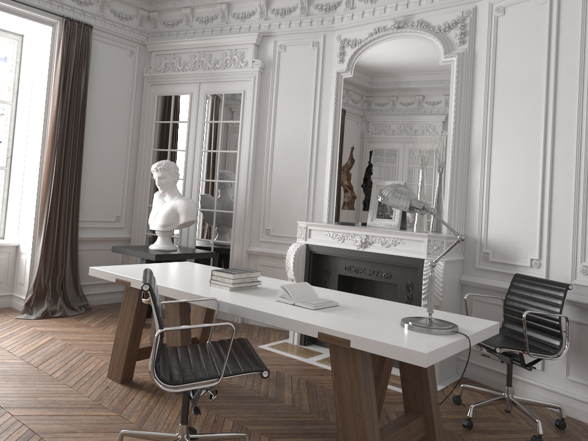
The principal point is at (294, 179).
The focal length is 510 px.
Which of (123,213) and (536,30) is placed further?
(123,213)

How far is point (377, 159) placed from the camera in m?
4.79

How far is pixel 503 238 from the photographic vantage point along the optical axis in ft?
13.0

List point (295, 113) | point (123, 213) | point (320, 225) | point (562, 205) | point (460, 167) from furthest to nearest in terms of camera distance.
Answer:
point (123, 213) → point (295, 113) → point (320, 225) → point (460, 167) → point (562, 205)

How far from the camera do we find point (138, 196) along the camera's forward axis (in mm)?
6067

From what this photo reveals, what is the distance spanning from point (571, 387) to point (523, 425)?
50 centimetres

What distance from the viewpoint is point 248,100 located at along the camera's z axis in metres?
5.58

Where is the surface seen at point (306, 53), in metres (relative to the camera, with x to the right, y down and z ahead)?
(0.13, -1.34, 5.40)

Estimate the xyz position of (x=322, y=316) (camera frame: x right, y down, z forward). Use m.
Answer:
(0.14, 0.69, 2.56)

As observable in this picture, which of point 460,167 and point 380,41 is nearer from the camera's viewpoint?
point 460,167

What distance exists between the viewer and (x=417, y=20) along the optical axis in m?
4.65

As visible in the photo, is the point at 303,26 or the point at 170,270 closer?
the point at 170,270

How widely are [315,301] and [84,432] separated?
143cm

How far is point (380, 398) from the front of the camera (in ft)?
8.55

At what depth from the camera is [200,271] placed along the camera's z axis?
381 centimetres

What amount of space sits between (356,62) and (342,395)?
11.4 ft

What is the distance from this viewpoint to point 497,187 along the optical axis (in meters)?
4.04

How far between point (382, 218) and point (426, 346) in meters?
2.57

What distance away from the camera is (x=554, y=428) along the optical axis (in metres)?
3.21

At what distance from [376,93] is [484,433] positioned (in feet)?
9.78

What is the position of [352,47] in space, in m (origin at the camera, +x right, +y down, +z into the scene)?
(0.58, -1.31, 5.08)

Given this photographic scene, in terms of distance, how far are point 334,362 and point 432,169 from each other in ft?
8.12

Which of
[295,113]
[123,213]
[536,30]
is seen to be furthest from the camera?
[123,213]
